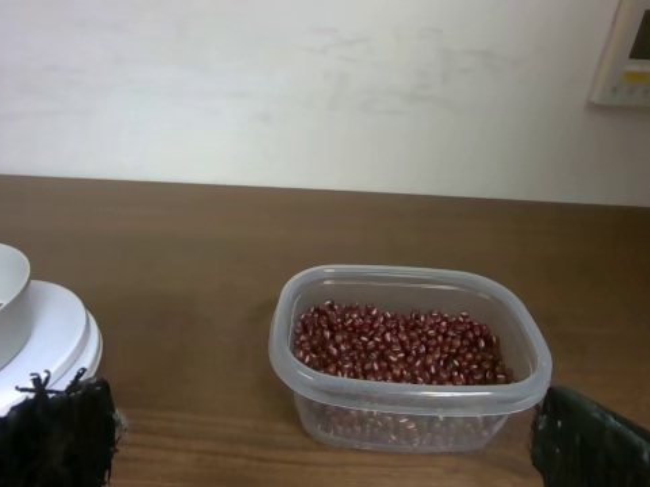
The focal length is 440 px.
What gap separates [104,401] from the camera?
0.091m

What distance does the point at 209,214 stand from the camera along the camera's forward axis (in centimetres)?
54.4

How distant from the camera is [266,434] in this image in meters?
0.279

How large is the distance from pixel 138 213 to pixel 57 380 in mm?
297

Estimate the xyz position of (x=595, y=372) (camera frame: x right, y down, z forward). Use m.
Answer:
(0.210, 0.101, 0.337)

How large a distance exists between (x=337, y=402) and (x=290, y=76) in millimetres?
440

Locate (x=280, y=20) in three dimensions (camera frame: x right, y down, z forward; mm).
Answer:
(-52, -265, 521)

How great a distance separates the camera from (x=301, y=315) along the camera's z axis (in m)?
0.300

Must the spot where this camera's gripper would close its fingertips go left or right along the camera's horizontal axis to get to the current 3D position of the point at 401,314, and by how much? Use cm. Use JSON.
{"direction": "right", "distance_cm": 5.4}

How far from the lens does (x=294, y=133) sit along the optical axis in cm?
58.5

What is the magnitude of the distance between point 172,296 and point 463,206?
15.48 inches

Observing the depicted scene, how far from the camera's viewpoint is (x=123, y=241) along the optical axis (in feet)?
1.567

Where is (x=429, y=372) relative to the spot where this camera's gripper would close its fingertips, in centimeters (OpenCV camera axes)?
(6.5, 4.7, 18.2)

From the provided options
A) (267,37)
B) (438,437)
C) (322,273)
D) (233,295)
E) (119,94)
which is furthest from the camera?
(119,94)

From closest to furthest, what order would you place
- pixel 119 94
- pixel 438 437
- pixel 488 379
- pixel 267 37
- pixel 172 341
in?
pixel 438 437 < pixel 488 379 < pixel 172 341 < pixel 267 37 < pixel 119 94

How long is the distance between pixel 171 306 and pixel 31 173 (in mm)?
397

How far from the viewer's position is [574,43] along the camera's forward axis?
521 mm

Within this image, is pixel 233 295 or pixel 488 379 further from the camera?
pixel 233 295

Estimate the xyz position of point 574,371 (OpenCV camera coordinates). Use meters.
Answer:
(0.194, 0.100, 0.337)

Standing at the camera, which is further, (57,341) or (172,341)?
(172,341)

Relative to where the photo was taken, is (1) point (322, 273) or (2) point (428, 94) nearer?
(1) point (322, 273)

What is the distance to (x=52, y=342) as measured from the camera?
11.35 inches

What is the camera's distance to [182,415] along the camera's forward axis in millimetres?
289

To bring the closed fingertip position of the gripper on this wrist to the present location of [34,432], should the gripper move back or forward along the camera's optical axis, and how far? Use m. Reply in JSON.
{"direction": "back", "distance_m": 0.024}

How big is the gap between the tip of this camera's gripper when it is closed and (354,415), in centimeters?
16.0

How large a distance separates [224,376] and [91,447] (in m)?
0.242

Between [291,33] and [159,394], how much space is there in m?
0.428
